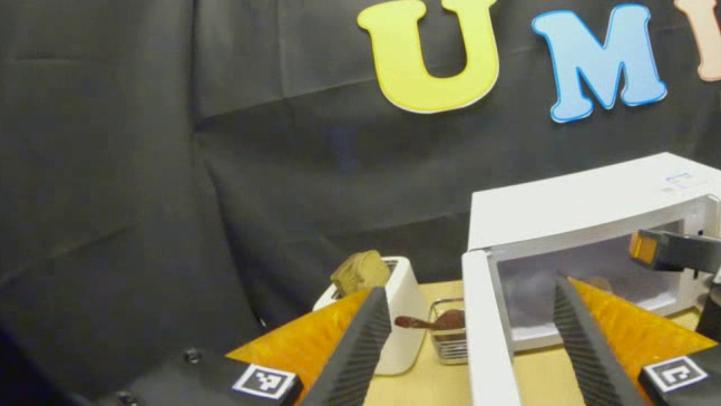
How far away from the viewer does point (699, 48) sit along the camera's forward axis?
1.836 feet

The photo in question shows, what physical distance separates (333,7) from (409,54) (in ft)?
0.854

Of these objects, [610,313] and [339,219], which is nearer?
[610,313]

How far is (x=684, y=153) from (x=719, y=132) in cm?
15.6

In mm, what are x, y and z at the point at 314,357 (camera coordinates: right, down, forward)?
(-18, 57, 106)

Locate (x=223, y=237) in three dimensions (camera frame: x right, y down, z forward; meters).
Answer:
(-0.363, 0.114, 0.890)

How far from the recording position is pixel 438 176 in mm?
817

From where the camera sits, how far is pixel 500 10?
711 mm

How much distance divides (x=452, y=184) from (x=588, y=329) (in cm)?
74.1

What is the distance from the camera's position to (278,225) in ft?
2.951

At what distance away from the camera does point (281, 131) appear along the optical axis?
851 mm

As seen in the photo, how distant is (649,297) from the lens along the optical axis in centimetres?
44.1

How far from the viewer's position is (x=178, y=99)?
800 mm

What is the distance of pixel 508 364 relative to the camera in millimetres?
238

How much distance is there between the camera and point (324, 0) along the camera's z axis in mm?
800

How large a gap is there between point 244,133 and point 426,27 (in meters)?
0.547

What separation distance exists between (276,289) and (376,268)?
1.451ft

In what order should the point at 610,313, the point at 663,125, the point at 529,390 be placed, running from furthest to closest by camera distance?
the point at 663,125 → the point at 529,390 → the point at 610,313

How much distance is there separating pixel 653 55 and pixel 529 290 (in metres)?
0.771

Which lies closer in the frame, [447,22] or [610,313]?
[610,313]

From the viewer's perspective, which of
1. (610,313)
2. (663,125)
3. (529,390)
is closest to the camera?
(610,313)

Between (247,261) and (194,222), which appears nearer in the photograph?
(194,222)

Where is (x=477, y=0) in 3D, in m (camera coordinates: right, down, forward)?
(0.268, -0.569, 0.716)
